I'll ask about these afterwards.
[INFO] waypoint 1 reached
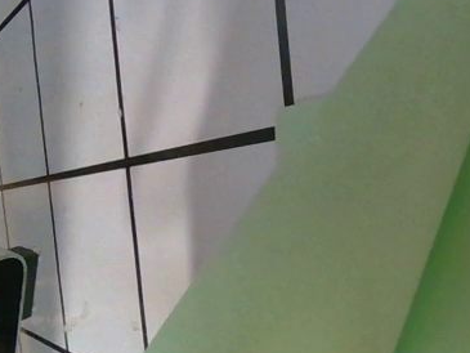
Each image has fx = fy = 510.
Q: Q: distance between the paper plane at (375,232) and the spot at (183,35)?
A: 0.118 metres
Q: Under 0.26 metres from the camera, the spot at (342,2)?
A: yep
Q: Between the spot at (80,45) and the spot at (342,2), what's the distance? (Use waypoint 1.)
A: 0.160 metres
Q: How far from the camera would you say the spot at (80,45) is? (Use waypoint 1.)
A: 0.248 metres
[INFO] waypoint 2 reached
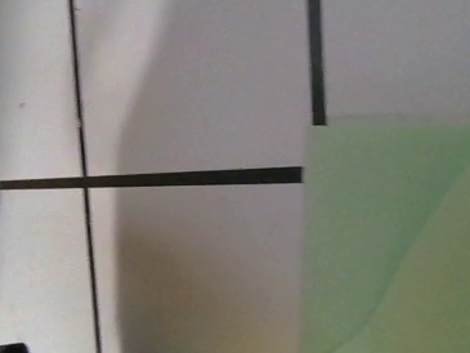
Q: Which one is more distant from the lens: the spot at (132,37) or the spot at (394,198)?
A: the spot at (132,37)
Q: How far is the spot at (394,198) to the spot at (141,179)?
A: 0.086 metres
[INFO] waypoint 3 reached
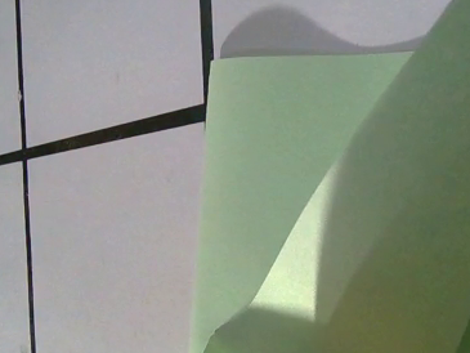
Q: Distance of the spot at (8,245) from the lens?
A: 0.199 metres
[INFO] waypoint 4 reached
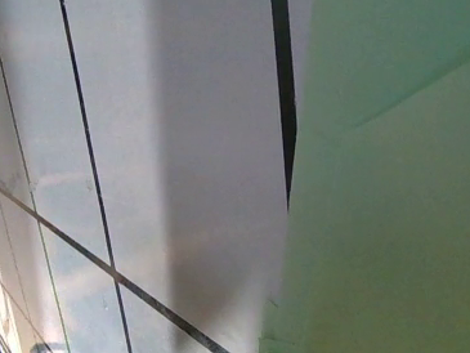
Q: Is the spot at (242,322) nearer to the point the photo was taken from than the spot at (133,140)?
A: yep
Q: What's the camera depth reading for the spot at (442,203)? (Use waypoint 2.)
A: 0.095 metres
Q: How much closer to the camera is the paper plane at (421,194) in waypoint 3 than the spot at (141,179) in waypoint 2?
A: 0.087 metres
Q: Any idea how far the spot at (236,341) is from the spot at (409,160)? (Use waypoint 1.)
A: 0.044 metres
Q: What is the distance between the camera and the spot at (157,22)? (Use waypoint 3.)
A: 0.129 metres
